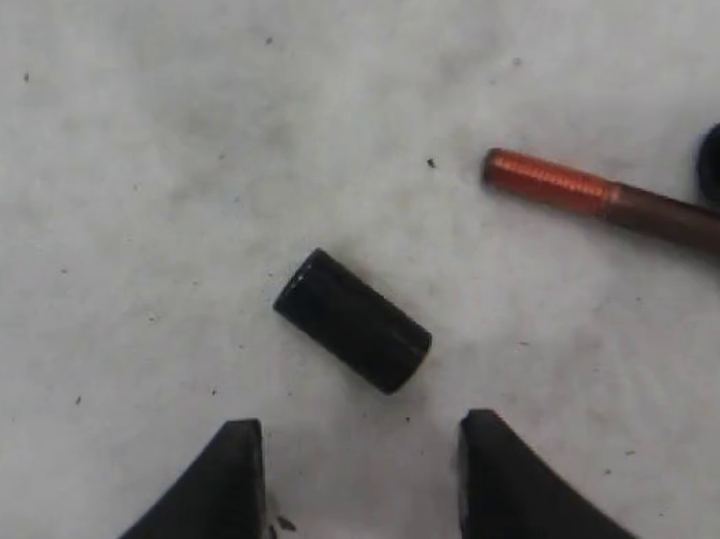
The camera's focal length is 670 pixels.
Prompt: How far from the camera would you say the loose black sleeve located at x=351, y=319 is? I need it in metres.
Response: 0.145 metres

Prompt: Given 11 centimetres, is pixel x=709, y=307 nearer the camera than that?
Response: nope

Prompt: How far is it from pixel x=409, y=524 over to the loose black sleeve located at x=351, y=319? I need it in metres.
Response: 0.059 metres

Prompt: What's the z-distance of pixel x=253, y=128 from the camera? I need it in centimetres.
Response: 14.8 centimetres

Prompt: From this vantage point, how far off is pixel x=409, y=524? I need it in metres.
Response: 0.168 metres

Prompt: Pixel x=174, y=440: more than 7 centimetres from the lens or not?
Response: yep

